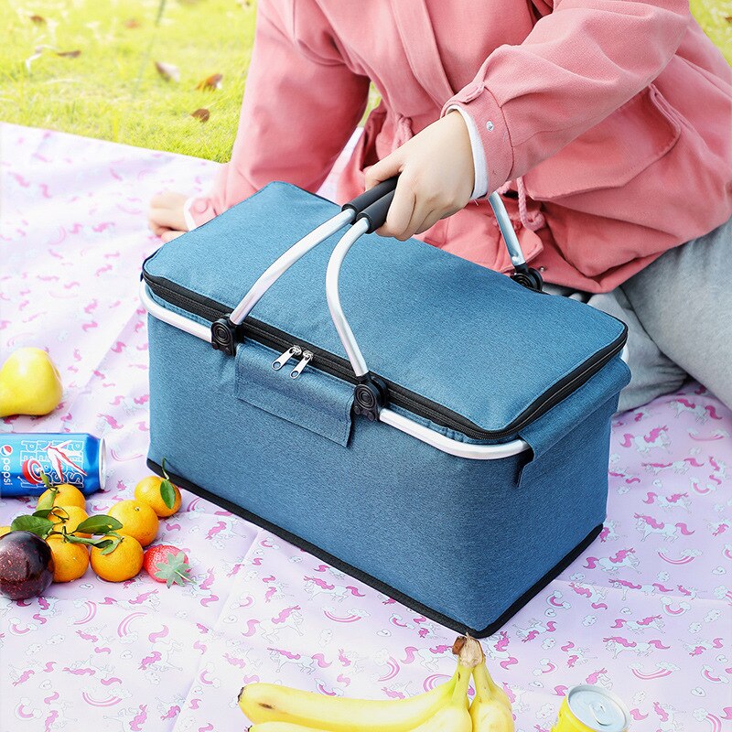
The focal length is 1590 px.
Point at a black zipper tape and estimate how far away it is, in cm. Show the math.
Location: (395, 389)
Opposite edges: (146, 283), (556, 403)
Span in the image = √((556 - 146)² + (403 - 283)²) = 427 px
Actual span ≈ 37.6 cm
Depth = focal length · actual span / span in the image = 1590 · 37.6 / 427 = 140.0 cm
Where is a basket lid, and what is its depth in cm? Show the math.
Location: (396, 315)
Opposite edges: (166, 245), (619, 388)
Span in the image = √((619 - 166)² + (388 - 245)²) = 475 px
Actual span ≈ 42.7 cm
Depth = focal length · actual span / span in the image = 1590 · 42.7 / 475 = 142.9 cm
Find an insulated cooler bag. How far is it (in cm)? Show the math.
Location: (382, 401)
Opposite edges: (145, 269), (602, 518)
Span in the image = √((602 - 145)² + (518 - 269)²) = 520 px
Actual span ≈ 46.9 cm
Depth = focal length · actual span / span in the image = 1590 · 46.9 / 520 = 143.4 cm
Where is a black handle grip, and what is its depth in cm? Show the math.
Location: (371, 195)
Opposite edges: (344, 210), (398, 177)
Span in the image = √((398 - 344)² + (210 - 177)²) = 63 px
Actual span ≈ 5.5 cm
Depth = focal length · actual span / span in the image = 1590 · 5.5 / 63 = 138.8 cm
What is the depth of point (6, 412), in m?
1.689
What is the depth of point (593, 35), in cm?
143.9
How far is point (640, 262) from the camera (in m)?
1.681
